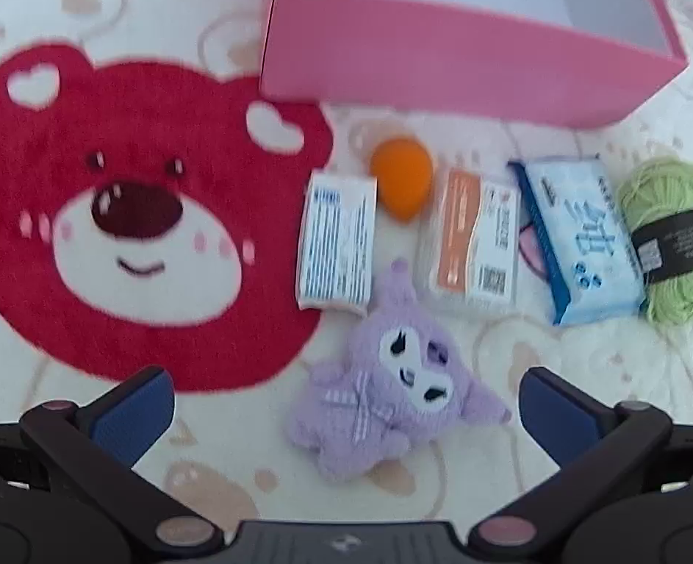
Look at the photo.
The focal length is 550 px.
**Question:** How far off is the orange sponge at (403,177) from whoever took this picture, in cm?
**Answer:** 32.9 centimeters

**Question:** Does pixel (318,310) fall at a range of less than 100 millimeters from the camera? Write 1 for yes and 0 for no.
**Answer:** 0

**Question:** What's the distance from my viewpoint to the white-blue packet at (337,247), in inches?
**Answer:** 12.3 inches

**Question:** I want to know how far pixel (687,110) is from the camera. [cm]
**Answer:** 44.2 centimeters

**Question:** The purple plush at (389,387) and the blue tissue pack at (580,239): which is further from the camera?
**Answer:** the blue tissue pack

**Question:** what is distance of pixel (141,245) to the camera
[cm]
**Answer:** 30.0 centimeters

